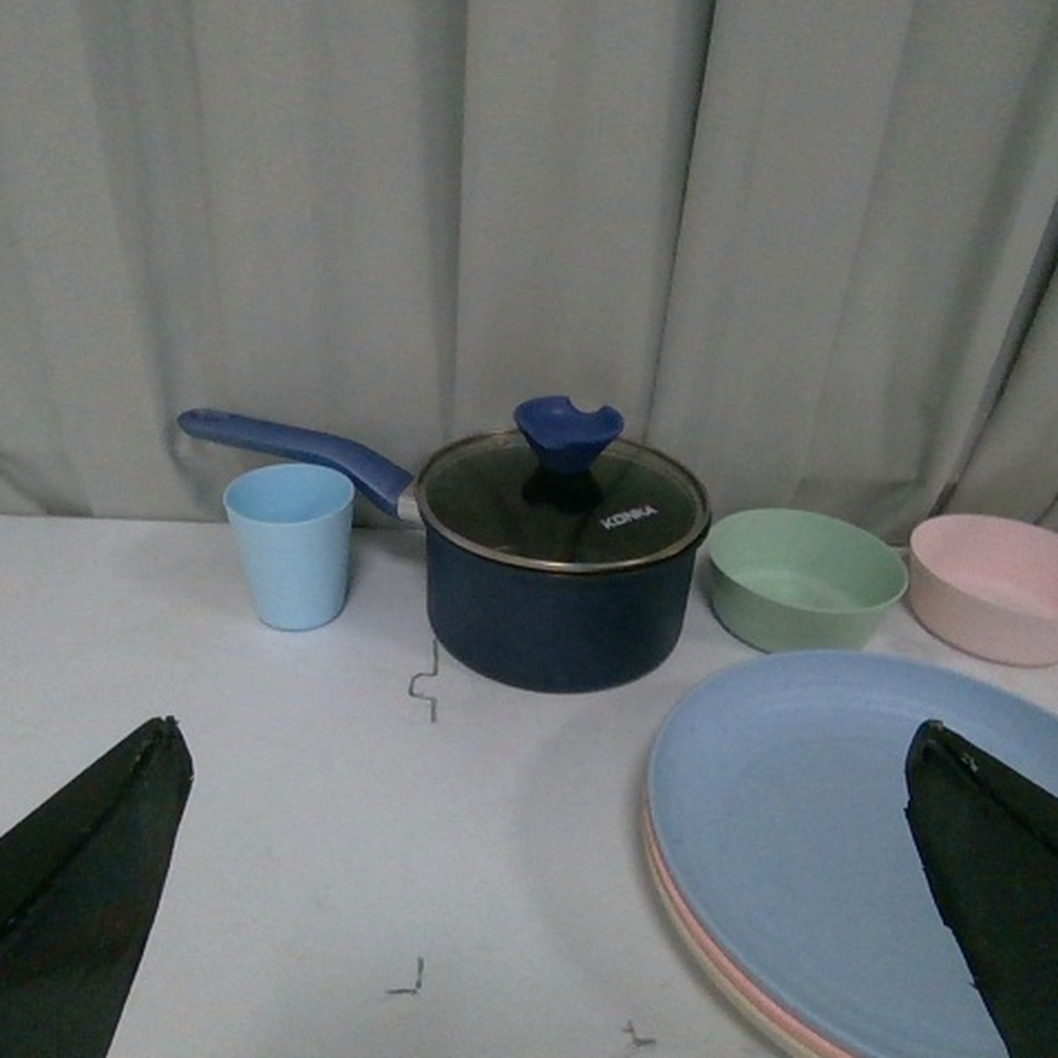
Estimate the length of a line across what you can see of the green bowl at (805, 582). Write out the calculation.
Physical size ≈ 11.4 cm
Edge pixels: (712, 579), (906, 579)
Size in the image = 906 - 712 = 194 px
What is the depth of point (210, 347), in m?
0.56
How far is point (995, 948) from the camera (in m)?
0.09
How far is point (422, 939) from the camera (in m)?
0.36
